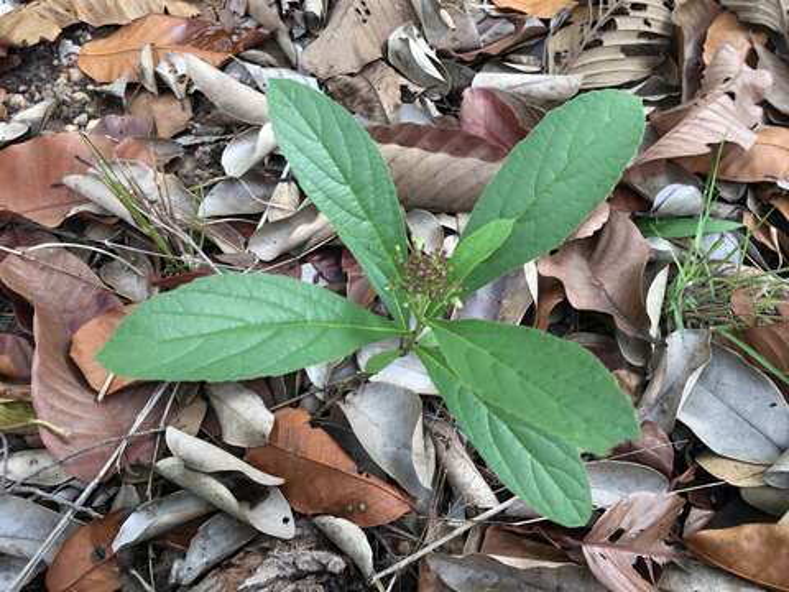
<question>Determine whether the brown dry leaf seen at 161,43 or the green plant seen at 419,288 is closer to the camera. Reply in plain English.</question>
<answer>In the comparison between the brown dry leaf seen at 161,43 and the green plant seen at 419,288, the closer to the camera is the green plant.</answer>
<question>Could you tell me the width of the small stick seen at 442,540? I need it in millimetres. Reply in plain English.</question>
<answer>In reality, the small stick seen at 442,540 is 3 mm wide.</answer>
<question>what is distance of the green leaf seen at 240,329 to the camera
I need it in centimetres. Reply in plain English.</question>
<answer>The depth of the green leaf seen at 240,329 is 54.0 cm.</answer>
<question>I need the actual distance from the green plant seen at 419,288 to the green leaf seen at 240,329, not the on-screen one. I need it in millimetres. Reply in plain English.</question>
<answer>A straight line from the green plant seen at 419,288 to the green leaf seen at 240,329 would be 77 mm long.</answer>
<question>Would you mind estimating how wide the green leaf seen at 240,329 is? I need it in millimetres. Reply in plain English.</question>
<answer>To grasp the green leaf seen at 240,329, the gripper must open about 43 mm.</answer>
